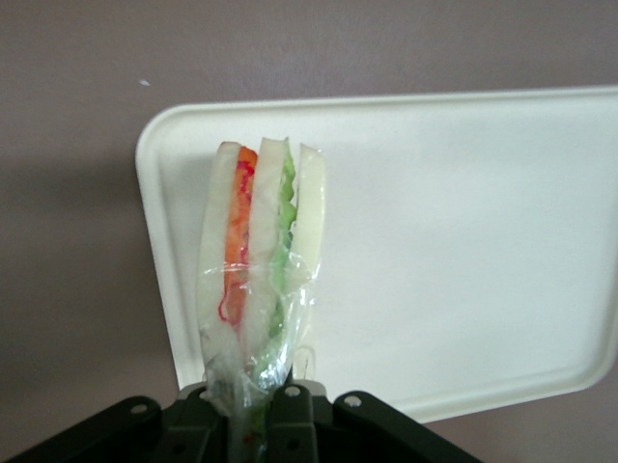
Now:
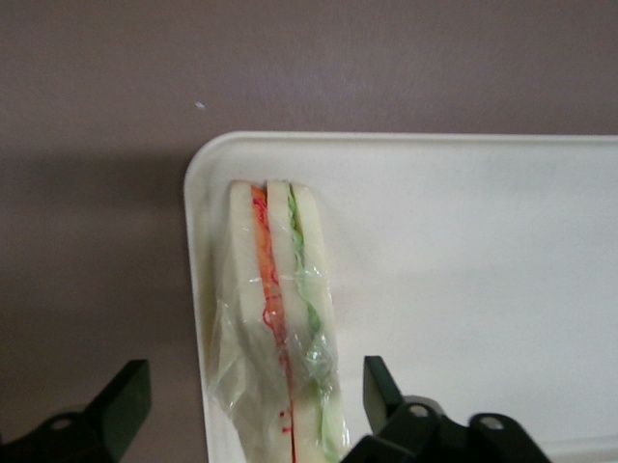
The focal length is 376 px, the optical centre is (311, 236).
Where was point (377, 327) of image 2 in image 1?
[334, 284]
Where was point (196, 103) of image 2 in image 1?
[140, 81]
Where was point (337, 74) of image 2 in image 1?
[273, 45]
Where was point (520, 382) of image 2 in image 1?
[473, 326]
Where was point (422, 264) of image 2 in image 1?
[371, 222]
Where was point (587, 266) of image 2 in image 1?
[522, 213]
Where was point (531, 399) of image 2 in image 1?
[484, 341]
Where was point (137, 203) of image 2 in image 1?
[92, 181]
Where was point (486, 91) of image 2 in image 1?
[414, 54]
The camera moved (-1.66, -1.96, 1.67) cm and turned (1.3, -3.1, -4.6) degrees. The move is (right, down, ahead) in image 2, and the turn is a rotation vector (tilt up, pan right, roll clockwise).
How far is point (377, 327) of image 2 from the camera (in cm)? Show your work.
In image 1: (334, 284)
Lens distortion: small
Without the rotation = (334, 284) rotated by (-1.3, 3.1, 4.6) degrees = (350, 295)
Parallax in y = 295 - 327 = -32 px
Pixels from centre = 295 - 236 = 59 px
Depth = (focal length * move down - pixels from centre * move ahead) / parallax = (376 * (-1.96) - 59 * 1.67) / (-32) = (-736.96 - 98.53) / (-32) = -835.49 / (-32) = 26.1 cm
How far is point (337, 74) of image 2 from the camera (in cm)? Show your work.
In image 1: (273, 45)
Lens distortion: small
Without the rotation = (273, 45) rotated by (-1.3, 3.1, 4.6) degrees = (309, 55)
Parallax in x = 309 - 337 = -28 px
Pixels from centre = 309 - 311 = -2 px
Depth = (focal length * move right - pixels from centre * move ahead) / parallax = (376 * (-1.66) - (-2) * 1.67) / (-28) = (-624.16 - (-3.34)) / (-28) = -620.82 / (-28) = 22.2 cm
